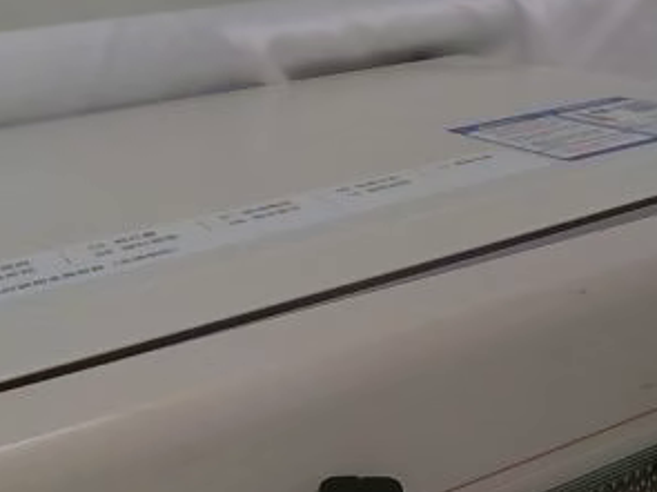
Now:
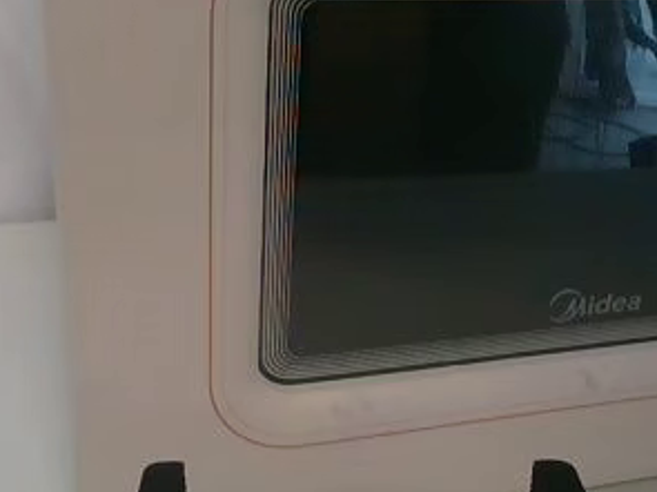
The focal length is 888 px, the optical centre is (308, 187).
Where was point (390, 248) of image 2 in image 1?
out of view
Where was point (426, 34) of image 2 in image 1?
out of view
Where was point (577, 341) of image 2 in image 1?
out of view
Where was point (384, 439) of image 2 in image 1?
out of view
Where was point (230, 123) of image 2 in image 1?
out of view
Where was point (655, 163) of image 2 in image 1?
out of view
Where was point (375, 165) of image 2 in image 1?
out of view
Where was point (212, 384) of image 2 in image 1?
out of view
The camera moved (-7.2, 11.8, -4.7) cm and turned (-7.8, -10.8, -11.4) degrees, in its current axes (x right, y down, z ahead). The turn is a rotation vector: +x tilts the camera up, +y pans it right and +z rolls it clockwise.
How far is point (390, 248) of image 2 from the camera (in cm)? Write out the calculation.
Match in image 1: out of view, so can't triangulate
Depth ≈ 25.8 cm
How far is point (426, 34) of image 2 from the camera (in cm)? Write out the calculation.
Match in image 1: out of view, so can't triangulate
Depth ≈ 23.1 cm
